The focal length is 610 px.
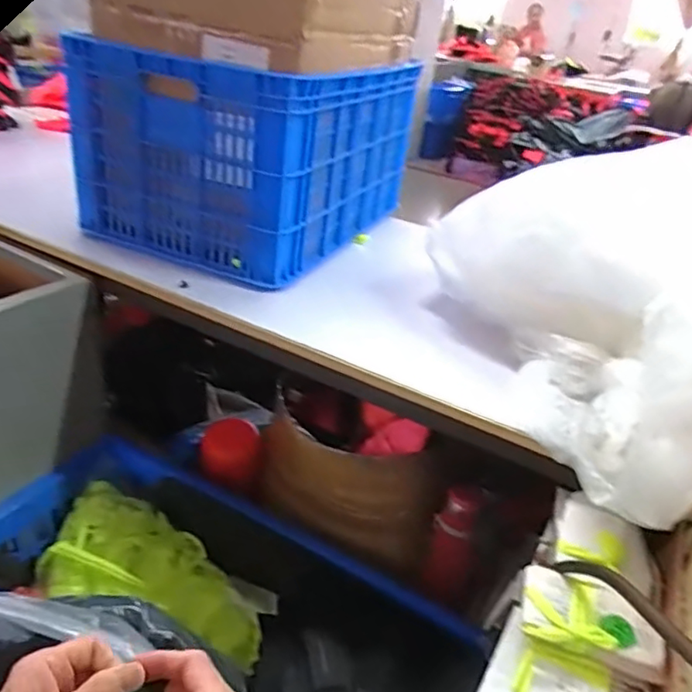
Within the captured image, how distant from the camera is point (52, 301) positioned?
863 mm

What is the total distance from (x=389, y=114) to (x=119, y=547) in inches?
34.45

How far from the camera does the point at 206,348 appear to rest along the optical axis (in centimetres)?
116.2

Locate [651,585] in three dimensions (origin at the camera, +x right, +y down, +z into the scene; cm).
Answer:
(30.5, 23.9, 61.3)

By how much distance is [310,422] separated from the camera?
1.058m

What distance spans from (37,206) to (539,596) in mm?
1219

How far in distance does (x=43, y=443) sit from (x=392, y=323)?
56.9cm

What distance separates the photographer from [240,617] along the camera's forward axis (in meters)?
0.991

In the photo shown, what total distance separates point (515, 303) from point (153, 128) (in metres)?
0.584

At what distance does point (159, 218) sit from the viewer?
971mm

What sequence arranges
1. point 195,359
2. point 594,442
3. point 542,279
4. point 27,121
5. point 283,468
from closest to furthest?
point 594,442, point 542,279, point 283,468, point 195,359, point 27,121

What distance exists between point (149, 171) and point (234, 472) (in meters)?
0.530

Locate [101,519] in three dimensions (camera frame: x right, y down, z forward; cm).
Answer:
(-40.5, 28.7, 101.4)

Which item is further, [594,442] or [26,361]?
[26,361]

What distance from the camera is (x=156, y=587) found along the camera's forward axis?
0.985 meters

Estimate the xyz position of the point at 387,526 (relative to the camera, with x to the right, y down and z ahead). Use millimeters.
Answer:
(65, 284, 965)

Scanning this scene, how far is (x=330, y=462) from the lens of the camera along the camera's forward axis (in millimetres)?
933

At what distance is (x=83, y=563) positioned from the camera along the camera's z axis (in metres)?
0.962

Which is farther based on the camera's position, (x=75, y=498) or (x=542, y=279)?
(x=75, y=498)

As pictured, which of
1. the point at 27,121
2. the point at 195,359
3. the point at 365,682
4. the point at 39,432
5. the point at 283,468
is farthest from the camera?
the point at 27,121

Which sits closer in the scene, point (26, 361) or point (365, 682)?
point (365, 682)

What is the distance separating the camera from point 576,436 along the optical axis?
2.167ft

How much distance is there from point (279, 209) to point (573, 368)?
0.439 meters
